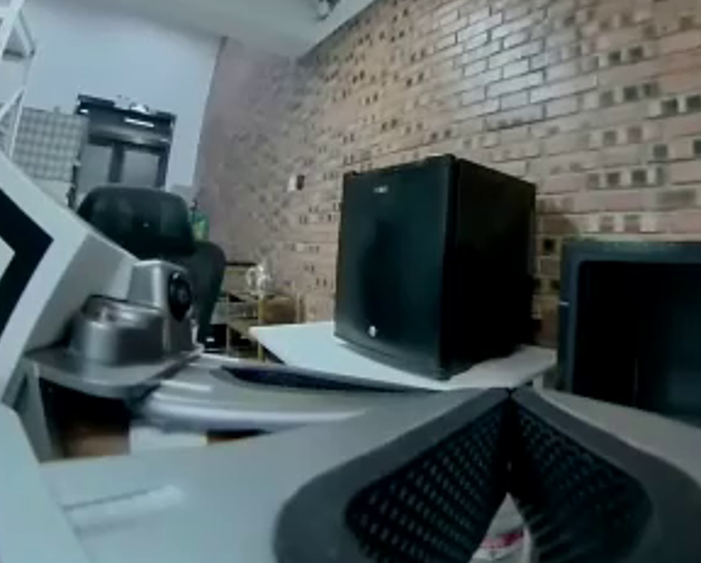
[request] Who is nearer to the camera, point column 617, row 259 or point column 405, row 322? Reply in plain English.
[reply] Of point column 617, row 259 and point column 405, row 322, the one in front from the camera's view is point column 617, row 259.
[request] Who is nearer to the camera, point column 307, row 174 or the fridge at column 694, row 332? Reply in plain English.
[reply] Of point column 307, row 174 and the fridge at column 694, row 332, the one in front from the camera's view is the fridge at column 694, row 332.
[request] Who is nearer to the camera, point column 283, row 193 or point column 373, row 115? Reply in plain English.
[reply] Of point column 283, row 193 and point column 373, row 115, the one in front from the camera's view is point column 373, row 115.
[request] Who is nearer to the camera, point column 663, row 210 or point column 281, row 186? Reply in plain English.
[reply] Of point column 663, row 210 and point column 281, row 186, the one in front from the camera's view is point column 663, row 210.
